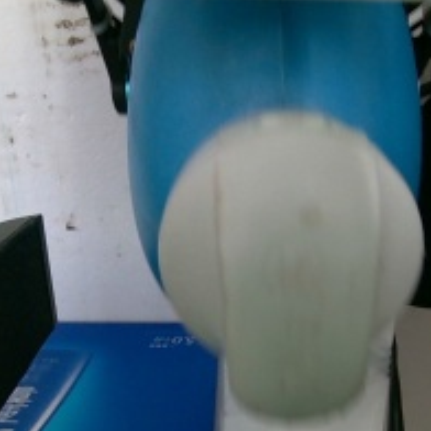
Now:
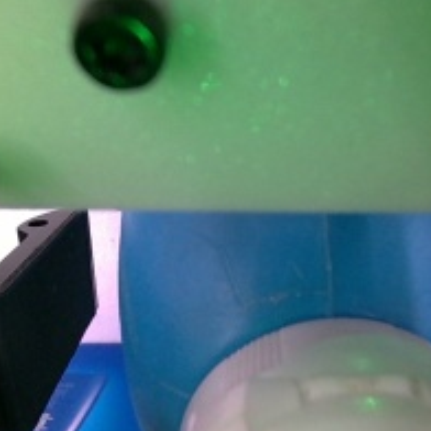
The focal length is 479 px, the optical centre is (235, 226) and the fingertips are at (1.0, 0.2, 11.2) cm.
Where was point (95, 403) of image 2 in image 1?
[81, 375]
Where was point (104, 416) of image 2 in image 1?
[89, 388]
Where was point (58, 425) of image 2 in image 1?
[43, 397]
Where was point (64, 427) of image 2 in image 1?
[50, 398]
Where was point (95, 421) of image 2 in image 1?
[81, 390]
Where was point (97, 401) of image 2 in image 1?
[83, 373]
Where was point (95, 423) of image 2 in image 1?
[81, 394]
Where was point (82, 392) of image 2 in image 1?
[67, 366]
